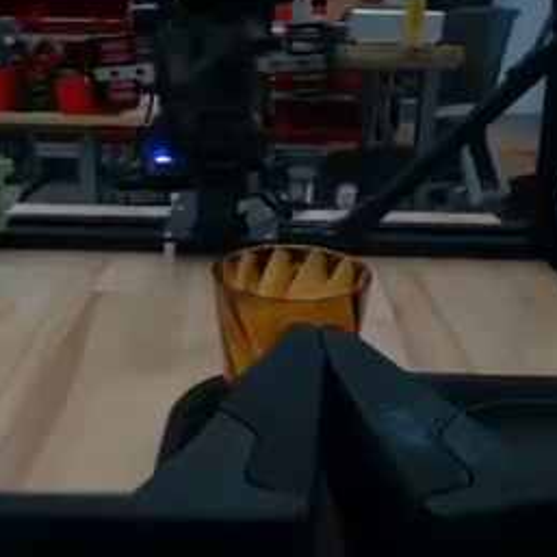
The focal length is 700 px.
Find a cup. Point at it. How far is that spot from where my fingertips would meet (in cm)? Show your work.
Where the fingertips would meet: pixel (327, 365), depth ≈ 11.0 cm
Cup: pixel (293, 271), depth ≈ 45.4 cm
Forward = object depth - fingertip depth = 45.4 - 11.0 = 34.4 cm
Right of the fingertips ≈ 1.0 cm
Down from the fingertips ≈ 0.0 cm
Distance = √(forward² + right² + down²) = √(34.4² + 1.0² + 0.0²) = 34.4 cm
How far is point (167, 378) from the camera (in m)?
0.535
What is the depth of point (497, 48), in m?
2.614
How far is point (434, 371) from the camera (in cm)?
50.1
